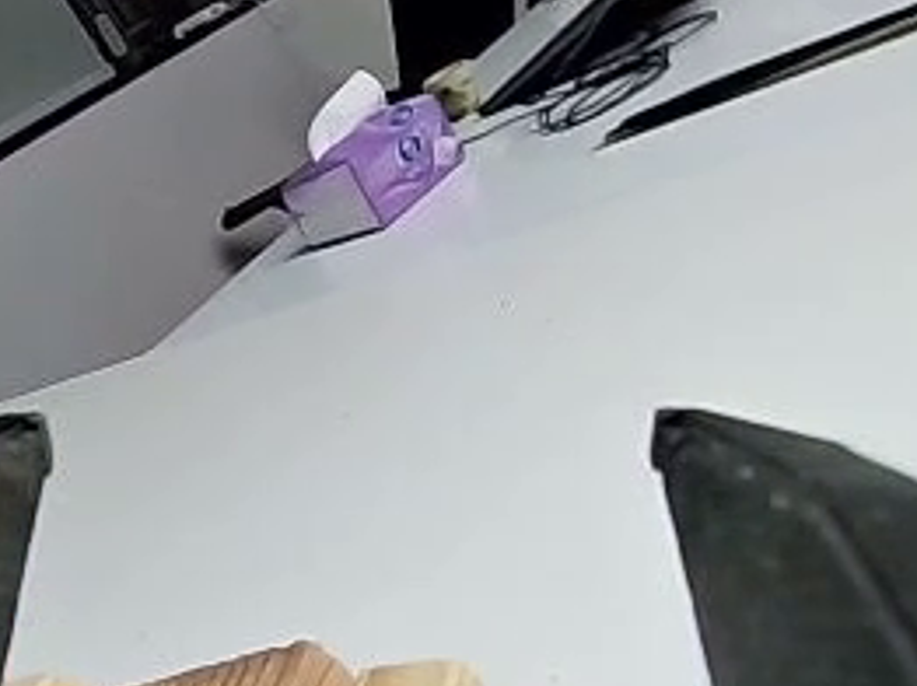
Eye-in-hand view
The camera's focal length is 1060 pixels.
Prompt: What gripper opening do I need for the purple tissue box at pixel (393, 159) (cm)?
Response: 6.7

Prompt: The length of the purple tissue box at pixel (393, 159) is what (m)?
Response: 0.140

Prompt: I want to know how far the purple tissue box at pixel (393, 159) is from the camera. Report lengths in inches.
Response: 31.0

